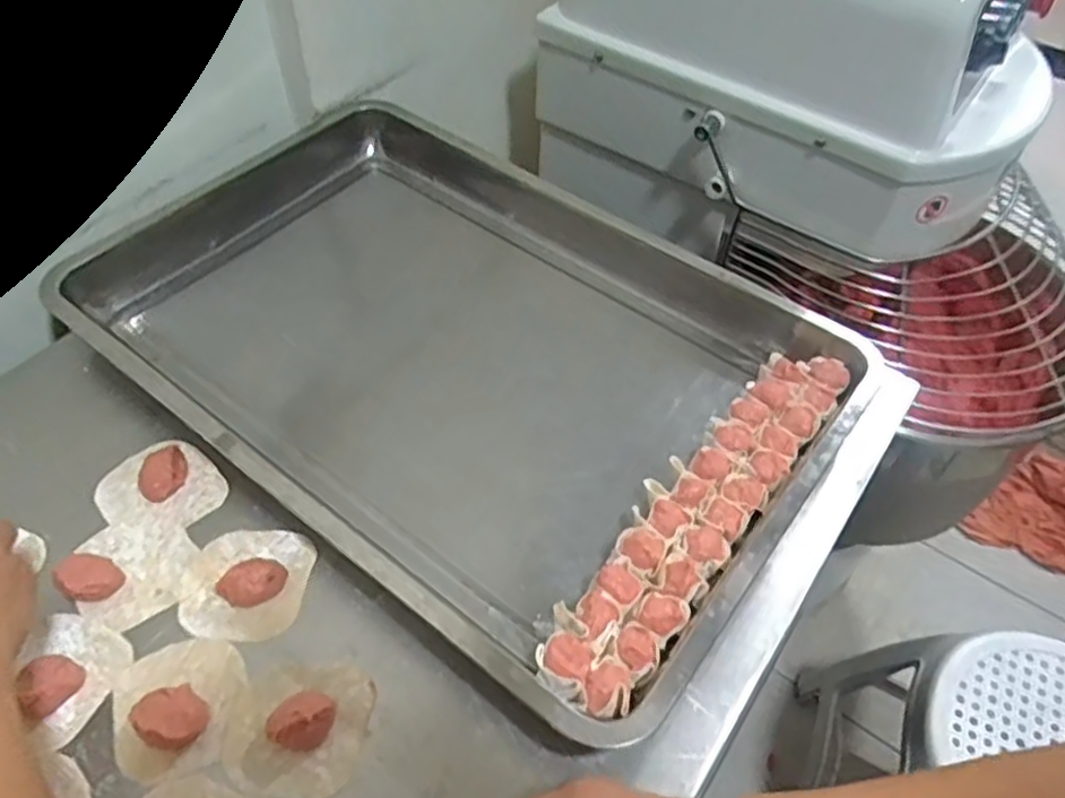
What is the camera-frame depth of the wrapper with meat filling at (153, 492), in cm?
54.8
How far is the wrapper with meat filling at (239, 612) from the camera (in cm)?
50.8
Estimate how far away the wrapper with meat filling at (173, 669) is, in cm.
45.4
